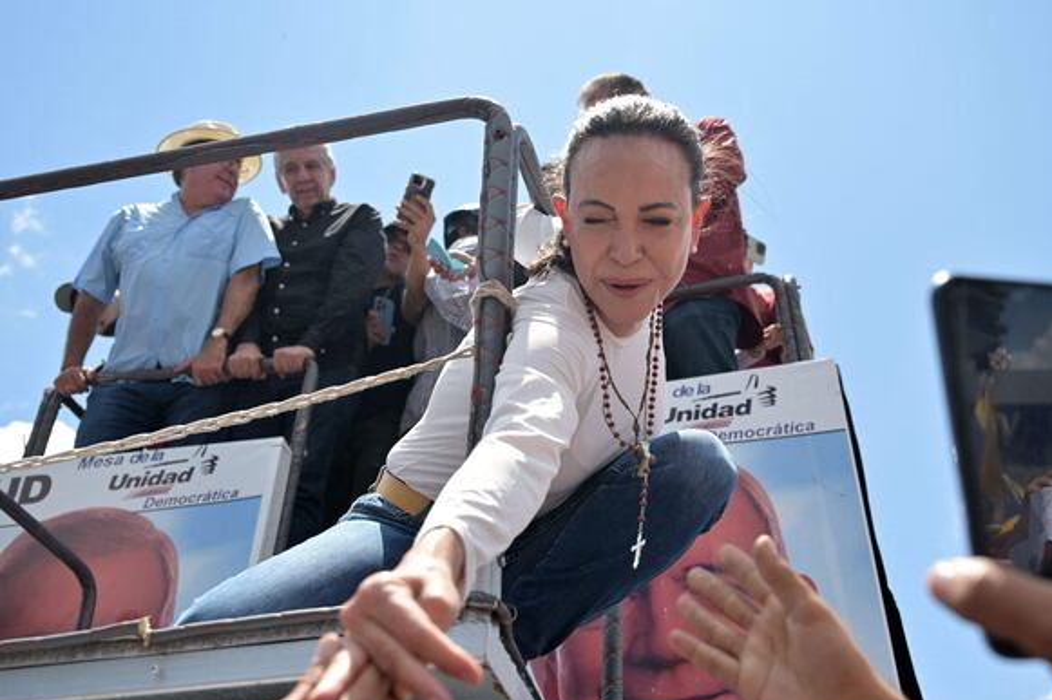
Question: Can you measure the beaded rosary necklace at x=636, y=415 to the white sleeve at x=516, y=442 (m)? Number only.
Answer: 0.38

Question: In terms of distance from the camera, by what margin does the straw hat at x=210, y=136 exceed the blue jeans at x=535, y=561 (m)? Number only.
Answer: 1.95

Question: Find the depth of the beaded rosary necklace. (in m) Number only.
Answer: 2.17

